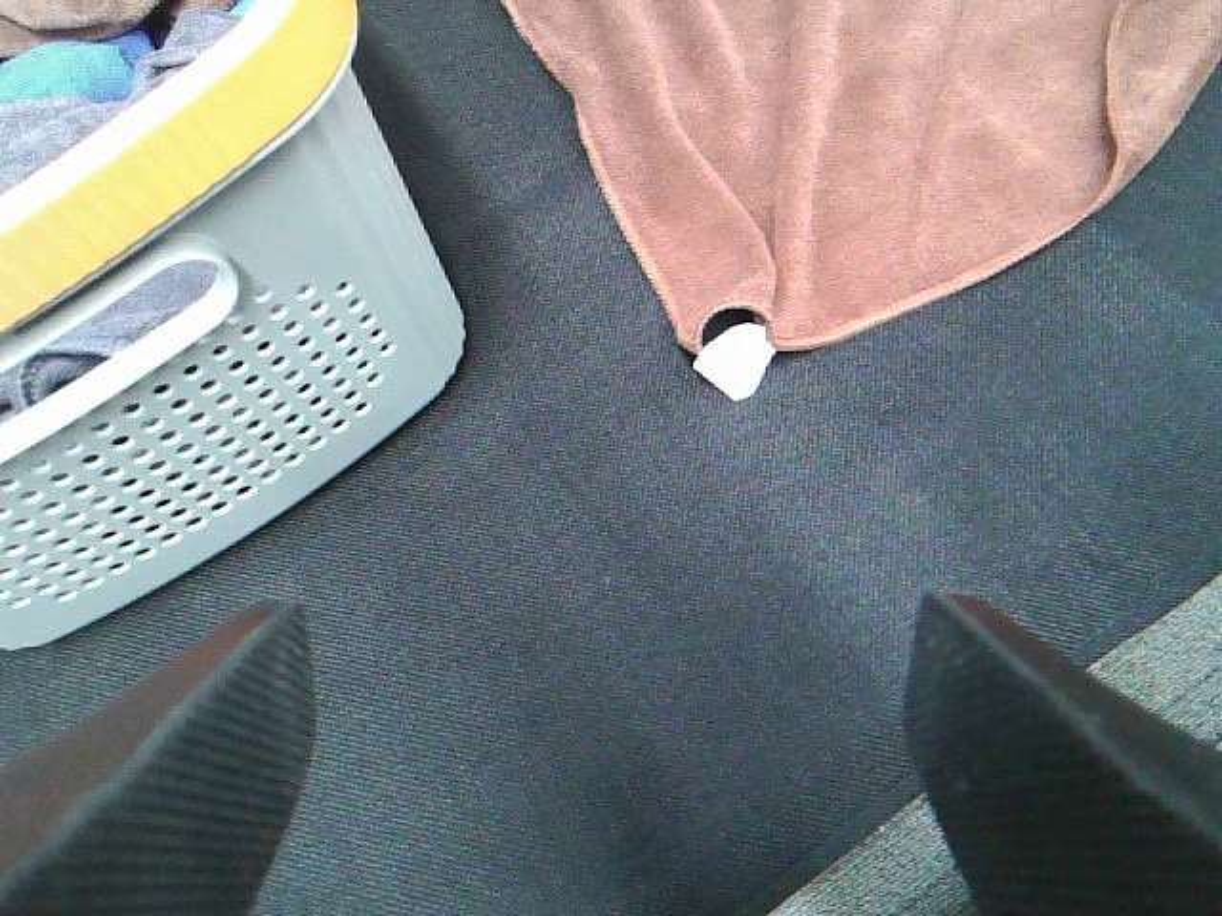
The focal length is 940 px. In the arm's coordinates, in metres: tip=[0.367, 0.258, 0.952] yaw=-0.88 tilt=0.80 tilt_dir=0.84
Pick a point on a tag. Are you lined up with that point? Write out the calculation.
Tag: at (730, 361)
Where the gripper would land if it went straight down: (692, 778)
Gap right in the image ≈ 0.021 m
Gap up in the image ≈ 0.154 m
Image right, in the arm's axes = (cos(yaw), sin(yaw)) = (cos(-0.88), sin(-0.88)) = (0.637, -0.771)
Image up, in the arm's axes = (-sin(yaw), cos(yaw)) = (0.771, 0.637)
Move = gap right * image right + gap up * image up = 0.021 * (0.637, -0.771) + 0.154 * (0.771, 0.637) = (0.132, 0.082) m
New position = tip + move = (0.367, 0.258) + (0.132, 0.082) = (0.499, 0.340) m
Length of the move = sqrt(0.132^2 + 0.082^2) = 0.155 m
Lined up (within 0.02 m)? 0.155 >= 0.02, so no
